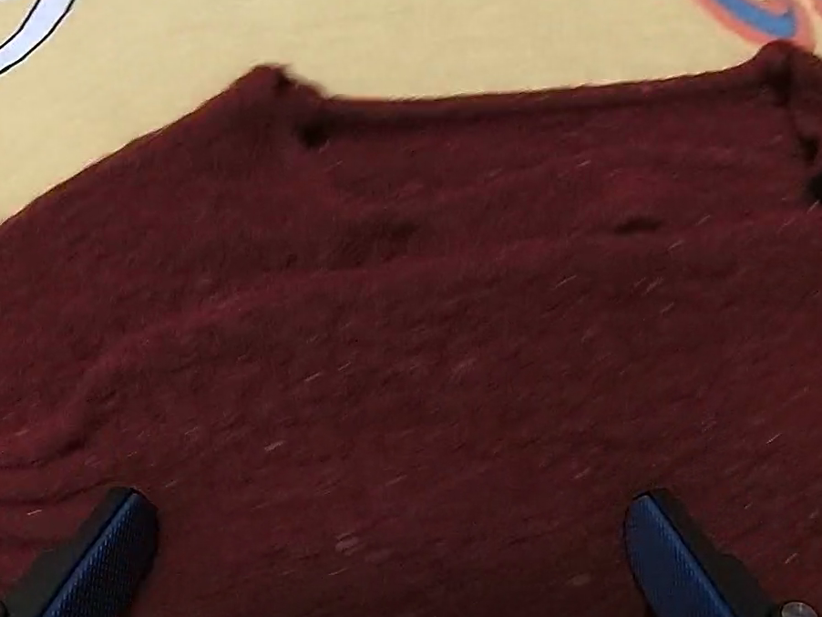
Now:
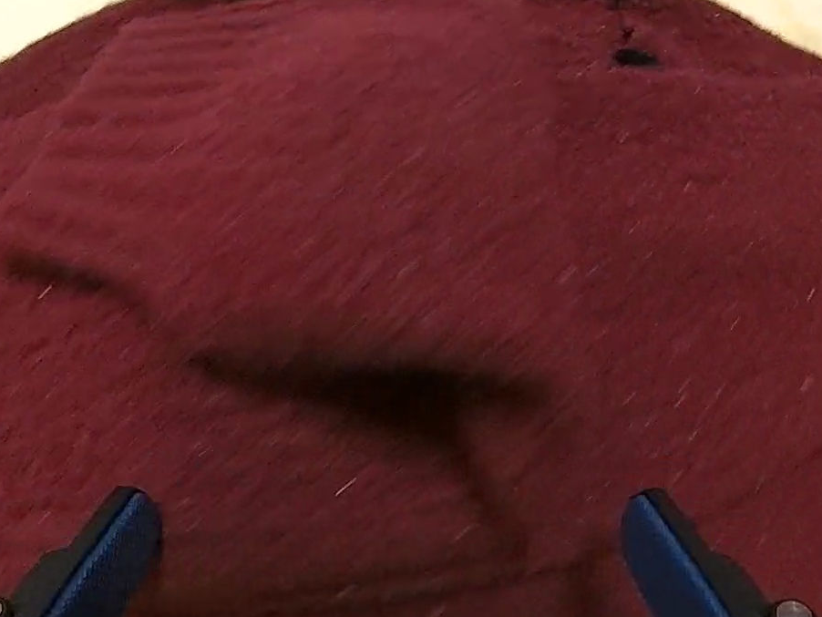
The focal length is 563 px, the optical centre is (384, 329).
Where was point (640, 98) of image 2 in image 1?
out of view
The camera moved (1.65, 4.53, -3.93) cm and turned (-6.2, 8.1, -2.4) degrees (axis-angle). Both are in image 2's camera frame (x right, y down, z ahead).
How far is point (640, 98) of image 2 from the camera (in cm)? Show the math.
In image 1: out of view, so can't triangulate
Depth ≈ 15.0 cm
